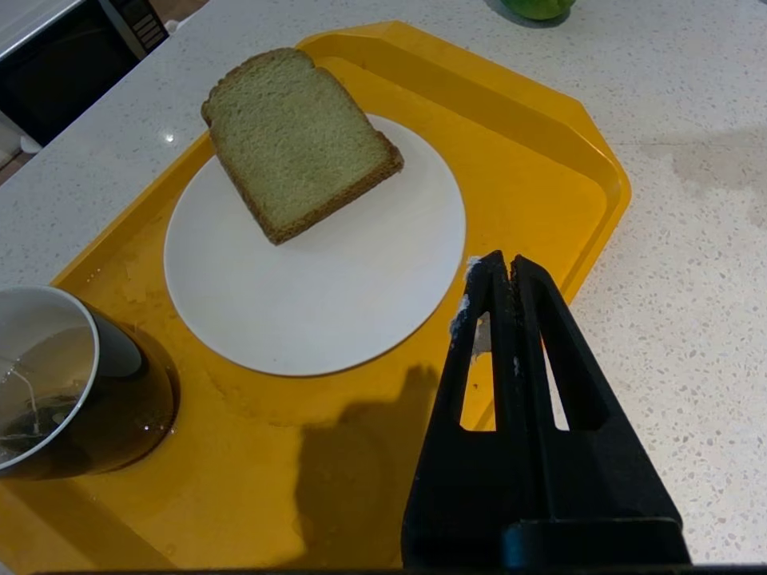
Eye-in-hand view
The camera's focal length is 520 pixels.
So which is further, the mug or the white plate?
=> The white plate
how far away is the bread from the camera in this shot
In meters, please. Roughly is fine.
=> 0.36 m
Compared to 0.2 m, is the bread wider? Yes or no?
=> No
